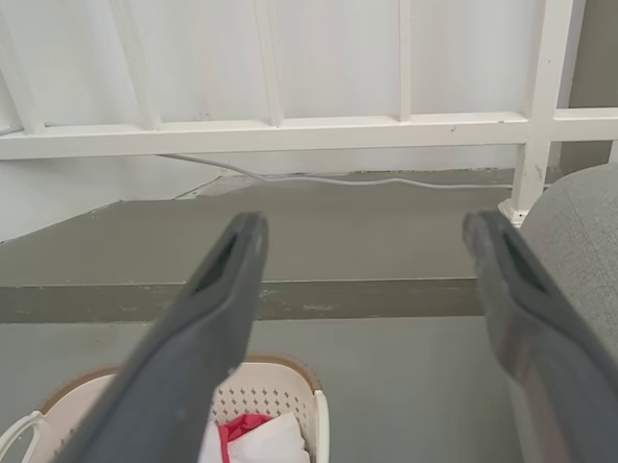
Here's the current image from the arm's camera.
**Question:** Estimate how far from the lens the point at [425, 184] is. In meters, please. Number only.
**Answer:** 0.947

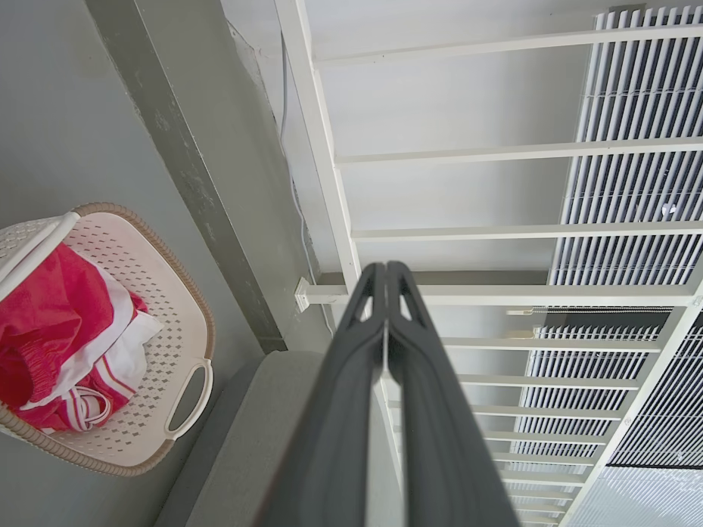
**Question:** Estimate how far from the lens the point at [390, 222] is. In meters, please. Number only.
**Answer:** 1.138

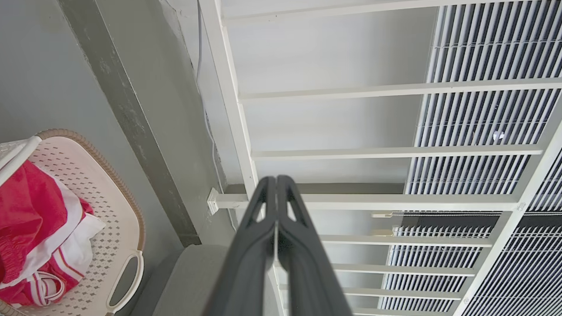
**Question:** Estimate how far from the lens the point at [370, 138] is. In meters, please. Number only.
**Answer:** 1.102

